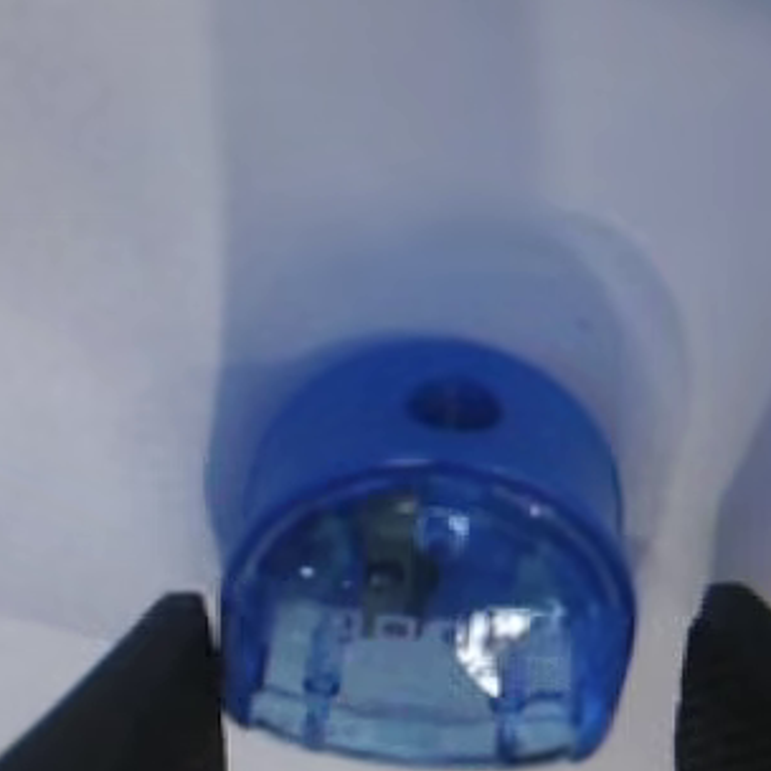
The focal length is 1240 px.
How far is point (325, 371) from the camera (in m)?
0.111
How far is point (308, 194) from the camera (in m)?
0.103
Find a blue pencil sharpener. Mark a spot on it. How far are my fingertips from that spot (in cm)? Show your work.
Where the fingertips would meet: at (441, 626), depth ≈ 12.1 cm
Blue pencil sharpener: at (429, 597), depth ≈ 10.3 cm
Forward = object depth - fingertip depth = 10.3 - 12.1 = -1.8 cm
Right of the fingertips ≈ -0.1 cm
Down from the fingertips ≈ -0.6 cm
Distance = sqrt(forward^2 + right^2 + down^2) = sqrt((-1.8)^2 + (-0.1)^2 + (-0.6)^2) = 1.9 cm
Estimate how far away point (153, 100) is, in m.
0.099
